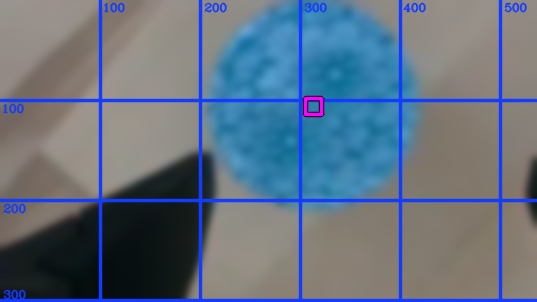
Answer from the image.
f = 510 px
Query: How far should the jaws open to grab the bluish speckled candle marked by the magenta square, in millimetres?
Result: 62 mm.
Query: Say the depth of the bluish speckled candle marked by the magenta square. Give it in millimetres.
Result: 147 mm.
